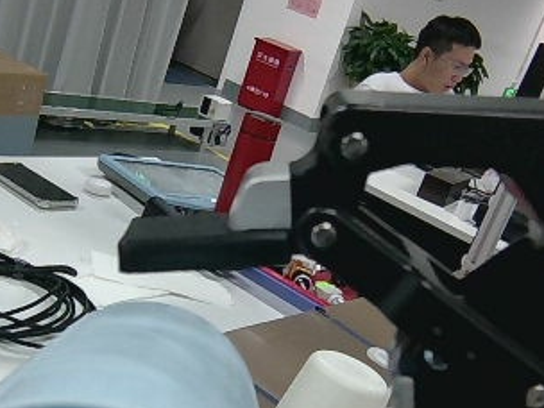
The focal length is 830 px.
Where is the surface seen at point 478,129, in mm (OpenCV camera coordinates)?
(40, -14, 167)

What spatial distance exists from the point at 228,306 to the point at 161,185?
38.1 centimetres

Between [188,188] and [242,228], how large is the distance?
4.390 feet

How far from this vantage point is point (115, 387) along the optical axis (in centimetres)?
16.1

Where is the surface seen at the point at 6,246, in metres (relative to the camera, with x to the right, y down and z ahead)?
(-0.357, 0.056, 1.097)

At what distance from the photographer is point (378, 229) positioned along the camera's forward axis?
0.578ft

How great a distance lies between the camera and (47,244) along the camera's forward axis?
1.159 m

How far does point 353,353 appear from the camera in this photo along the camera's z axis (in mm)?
971

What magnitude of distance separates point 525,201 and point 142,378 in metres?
0.087

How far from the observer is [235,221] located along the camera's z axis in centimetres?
17.5

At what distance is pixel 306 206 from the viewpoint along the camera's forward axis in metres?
0.172

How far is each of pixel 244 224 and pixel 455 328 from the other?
49 millimetres

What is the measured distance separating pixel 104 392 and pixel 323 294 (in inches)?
43.25

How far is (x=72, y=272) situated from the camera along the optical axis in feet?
3.450

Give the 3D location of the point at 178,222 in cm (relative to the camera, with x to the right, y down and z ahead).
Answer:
(-2.1, 0.4, 18.1)

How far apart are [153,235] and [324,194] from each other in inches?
1.46

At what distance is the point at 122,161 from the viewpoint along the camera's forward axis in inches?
60.36

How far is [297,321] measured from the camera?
39.60 inches

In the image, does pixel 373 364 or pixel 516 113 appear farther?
pixel 373 364
